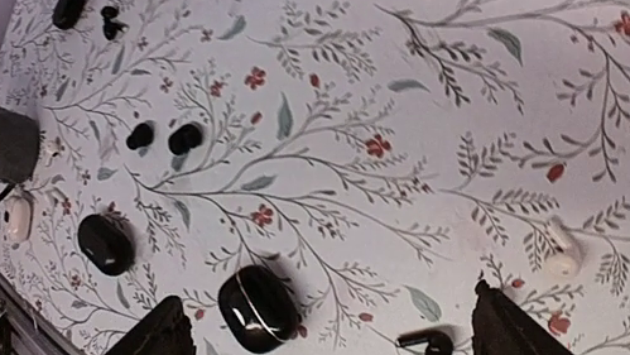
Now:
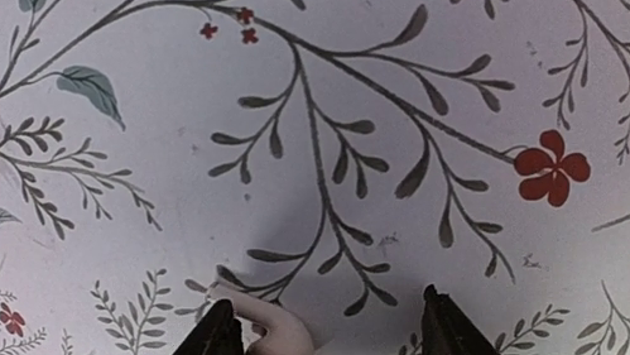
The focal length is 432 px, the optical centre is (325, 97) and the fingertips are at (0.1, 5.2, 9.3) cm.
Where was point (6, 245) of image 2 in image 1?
[407, 101]
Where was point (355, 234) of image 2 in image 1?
[609, 142]
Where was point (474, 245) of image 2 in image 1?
out of view
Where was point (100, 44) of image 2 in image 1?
[518, 25]
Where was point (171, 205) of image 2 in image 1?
[532, 105]
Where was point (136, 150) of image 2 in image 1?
[524, 76]
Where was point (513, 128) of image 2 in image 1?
out of view
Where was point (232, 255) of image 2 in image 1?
[553, 135]
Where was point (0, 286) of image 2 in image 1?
[384, 123]
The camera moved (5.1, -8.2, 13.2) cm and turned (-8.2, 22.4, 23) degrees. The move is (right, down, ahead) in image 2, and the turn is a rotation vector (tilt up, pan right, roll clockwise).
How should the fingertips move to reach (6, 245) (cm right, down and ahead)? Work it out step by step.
Match in image 1: (407, 101)
Lens distortion: too large to triangulate
Estimated depth ≈ 11.2 cm
Right of the camera ≈ -10.8 cm
Down from the camera ≈ 5.0 cm
Offset = (right, down, depth) - fingertips = (-10.8, 5.0, 11.2) - (0.1, 5.2, 9.3) = (-10.9, -0.2, 1.9) cm
Would closing now pinch that exact spot? no
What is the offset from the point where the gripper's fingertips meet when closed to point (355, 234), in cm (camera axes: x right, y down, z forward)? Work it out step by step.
Match in image 1: (609, 142)
Lens distortion: too large to triangulate
Estimated depth ≈ 9.7 cm
Right of the camera = (x - centre x) · depth / focal length = (355 - 325) · 9.7 / 432 = 0.7 cm
Down from the camera = (y - centre y) · depth / focal length = (234 - 97) · 9.7 / 432 = 3.1 cm
Offset = (right, down, depth) - fingertips = (0.7, 3.1, 9.7) - (0.1, 5.2, 9.3) = (0.6, -2.1, 0.4) cm
Would closing now pinch that exact spot? maybe
